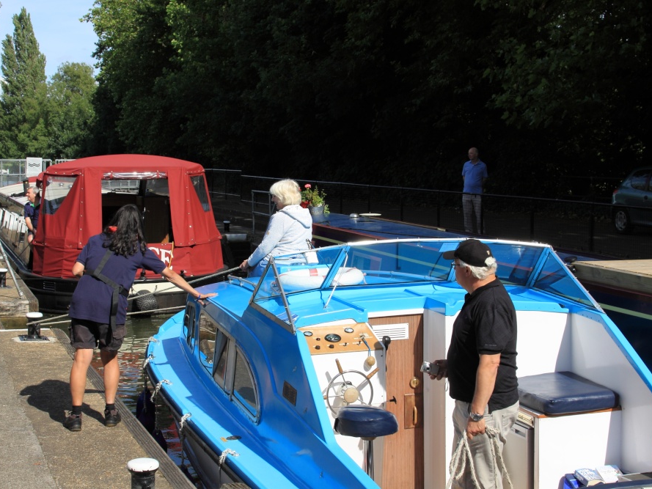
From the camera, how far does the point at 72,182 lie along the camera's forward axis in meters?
12.9

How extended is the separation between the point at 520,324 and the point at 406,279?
1.02 metres

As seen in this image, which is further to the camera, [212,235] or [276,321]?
[212,235]

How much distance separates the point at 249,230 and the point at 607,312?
15.3 m

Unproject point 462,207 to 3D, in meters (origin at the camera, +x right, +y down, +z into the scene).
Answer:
(2.64, -0.72, 14.66)

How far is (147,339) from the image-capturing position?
11.4 meters

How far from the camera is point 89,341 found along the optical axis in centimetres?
548

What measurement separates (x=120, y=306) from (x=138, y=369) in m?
4.37

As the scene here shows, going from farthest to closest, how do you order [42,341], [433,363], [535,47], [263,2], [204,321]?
[263,2], [535,47], [42,341], [204,321], [433,363]

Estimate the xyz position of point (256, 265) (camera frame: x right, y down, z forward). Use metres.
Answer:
(-0.64, 0.19, 6.89)

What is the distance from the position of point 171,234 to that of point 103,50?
47.1m

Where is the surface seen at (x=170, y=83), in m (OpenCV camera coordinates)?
(-8.21, -8.48, 39.68)

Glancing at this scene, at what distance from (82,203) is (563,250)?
7856mm

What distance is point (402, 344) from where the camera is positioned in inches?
190

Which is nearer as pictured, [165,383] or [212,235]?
[165,383]

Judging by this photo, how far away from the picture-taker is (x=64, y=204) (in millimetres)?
12854

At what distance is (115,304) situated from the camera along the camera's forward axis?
5.42 meters

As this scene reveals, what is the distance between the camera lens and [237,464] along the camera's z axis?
4.71 metres

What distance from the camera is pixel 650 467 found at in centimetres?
435

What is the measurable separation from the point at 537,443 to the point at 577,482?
1.04 ft

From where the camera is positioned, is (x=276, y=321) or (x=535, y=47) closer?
(x=276, y=321)

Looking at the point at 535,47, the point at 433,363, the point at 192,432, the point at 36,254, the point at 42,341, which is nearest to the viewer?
the point at 433,363

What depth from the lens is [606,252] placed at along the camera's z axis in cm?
1118
